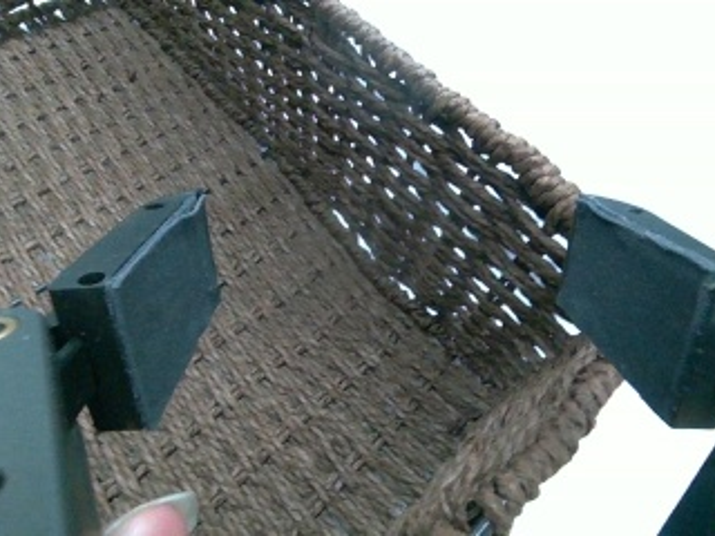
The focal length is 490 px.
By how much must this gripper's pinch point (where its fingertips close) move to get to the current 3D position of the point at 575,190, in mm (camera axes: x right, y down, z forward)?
(56, -17, 30)

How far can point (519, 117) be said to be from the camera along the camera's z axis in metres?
0.333

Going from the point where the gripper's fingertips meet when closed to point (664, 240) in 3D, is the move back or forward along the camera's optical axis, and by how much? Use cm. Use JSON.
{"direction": "back", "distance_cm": 2.6}

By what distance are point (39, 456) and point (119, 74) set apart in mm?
310

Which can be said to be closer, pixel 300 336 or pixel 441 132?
pixel 441 132

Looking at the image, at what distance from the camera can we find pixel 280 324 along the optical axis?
0.231 meters

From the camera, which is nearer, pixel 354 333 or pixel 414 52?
pixel 354 333

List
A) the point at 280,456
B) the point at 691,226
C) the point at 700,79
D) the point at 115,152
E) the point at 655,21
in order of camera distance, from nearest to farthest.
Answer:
the point at 280,456 → the point at 115,152 → the point at 691,226 → the point at 700,79 → the point at 655,21

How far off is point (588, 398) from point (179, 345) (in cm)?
8.6

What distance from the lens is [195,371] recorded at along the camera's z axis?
0.703 feet

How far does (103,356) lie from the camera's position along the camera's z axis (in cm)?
7.5

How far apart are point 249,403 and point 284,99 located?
143 millimetres

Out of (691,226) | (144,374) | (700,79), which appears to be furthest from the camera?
(700,79)

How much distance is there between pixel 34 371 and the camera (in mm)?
62

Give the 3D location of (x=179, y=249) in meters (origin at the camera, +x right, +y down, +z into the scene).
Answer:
(-0.033, -0.004, 0.091)

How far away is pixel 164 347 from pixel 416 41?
343 millimetres

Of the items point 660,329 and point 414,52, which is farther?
point 414,52

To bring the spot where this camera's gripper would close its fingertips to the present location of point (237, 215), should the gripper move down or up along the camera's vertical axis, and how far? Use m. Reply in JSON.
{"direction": "up", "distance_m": 0.023}

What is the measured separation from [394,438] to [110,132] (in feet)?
0.752

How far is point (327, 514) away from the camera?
19.2 centimetres

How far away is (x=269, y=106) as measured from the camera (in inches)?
10.01

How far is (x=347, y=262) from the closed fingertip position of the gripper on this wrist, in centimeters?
14.5

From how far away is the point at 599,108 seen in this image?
0.351m

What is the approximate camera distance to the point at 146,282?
0.262ft

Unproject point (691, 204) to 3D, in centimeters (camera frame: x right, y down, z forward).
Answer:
(21.8, -4.2, 31.3)

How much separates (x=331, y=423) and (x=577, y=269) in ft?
0.458

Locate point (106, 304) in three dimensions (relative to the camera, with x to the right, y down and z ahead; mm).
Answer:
(-37, 5, 71)
